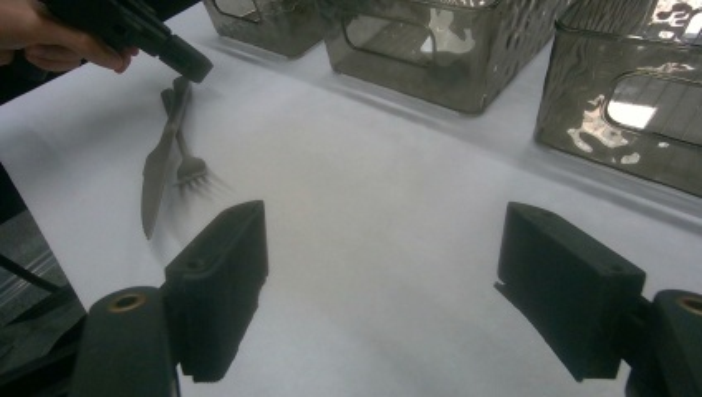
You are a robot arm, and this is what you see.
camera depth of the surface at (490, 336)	163 millimeters
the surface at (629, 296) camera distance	66 millimeters
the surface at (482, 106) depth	252 millimeters
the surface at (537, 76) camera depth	272 millimeters
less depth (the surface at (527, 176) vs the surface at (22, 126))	the surface at (527, 176)
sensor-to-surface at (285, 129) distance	292 millimeters
